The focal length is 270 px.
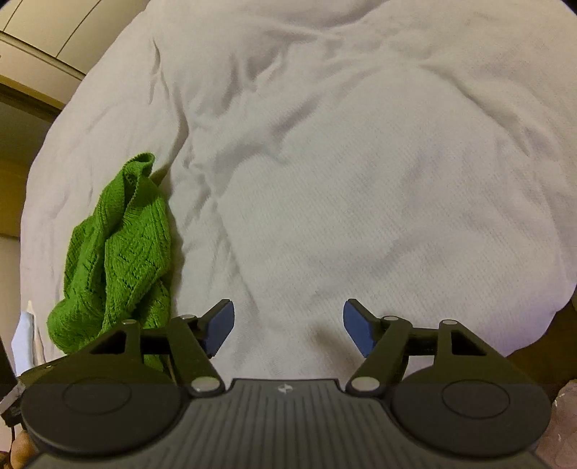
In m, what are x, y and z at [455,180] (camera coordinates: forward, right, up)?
(0.179, 0.133, 0.050)

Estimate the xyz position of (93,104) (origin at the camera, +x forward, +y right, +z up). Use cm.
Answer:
(64.3, -66.7, 47.7)

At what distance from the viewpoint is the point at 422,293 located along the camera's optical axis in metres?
0.185

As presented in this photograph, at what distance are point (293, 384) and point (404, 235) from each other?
177 mm

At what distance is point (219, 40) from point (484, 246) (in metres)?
0.454

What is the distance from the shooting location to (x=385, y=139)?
8.80 inches

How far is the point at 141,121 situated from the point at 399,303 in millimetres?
565

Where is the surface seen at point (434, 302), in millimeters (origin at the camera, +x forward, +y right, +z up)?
(177, 110, -44)

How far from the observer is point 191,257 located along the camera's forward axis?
32.0 cm

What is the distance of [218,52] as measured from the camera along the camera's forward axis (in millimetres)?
336

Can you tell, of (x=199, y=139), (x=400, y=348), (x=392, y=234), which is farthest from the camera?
(x=199, y=139)

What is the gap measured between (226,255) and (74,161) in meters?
0.755

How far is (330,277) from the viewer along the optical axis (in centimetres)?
23.6

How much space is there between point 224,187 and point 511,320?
0.332 m

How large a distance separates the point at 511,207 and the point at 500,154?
0.141 ft

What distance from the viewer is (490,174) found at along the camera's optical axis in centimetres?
16.1

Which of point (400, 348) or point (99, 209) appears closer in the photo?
point (400, 348)

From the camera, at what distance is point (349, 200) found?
239mm

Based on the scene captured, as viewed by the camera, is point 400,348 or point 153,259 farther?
point 153,259

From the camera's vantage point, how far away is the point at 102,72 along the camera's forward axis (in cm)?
70.0

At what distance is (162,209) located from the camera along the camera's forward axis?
33.0cm

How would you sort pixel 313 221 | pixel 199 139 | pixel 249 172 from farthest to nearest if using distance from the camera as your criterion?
pixel 199 139
pixel 249 172
pixel 313 221

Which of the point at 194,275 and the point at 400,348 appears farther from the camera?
the point at 194,275
